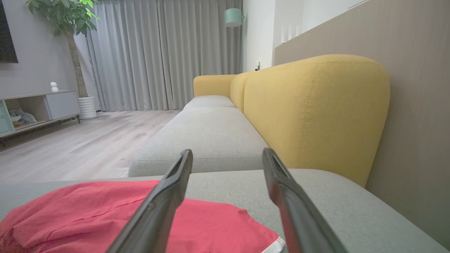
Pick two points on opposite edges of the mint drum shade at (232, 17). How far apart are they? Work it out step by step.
Real size ≈ 28.6 cm
Edge pixels: (224, 17), (242, 17)
Size in the image = 242 − 224 = 18 px
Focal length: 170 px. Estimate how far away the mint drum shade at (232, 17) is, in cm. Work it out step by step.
Depth = focal length × real size / size in the image = 170 × 28.6 / 18 = 270.1 cm
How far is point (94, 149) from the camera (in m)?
1.61
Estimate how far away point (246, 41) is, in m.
2.93
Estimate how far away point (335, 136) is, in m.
0.55
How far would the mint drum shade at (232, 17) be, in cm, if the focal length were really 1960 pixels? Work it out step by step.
Depth = focal length × real size / size in the image = 1960 × 28.6 / 18 = 3114.2 cm
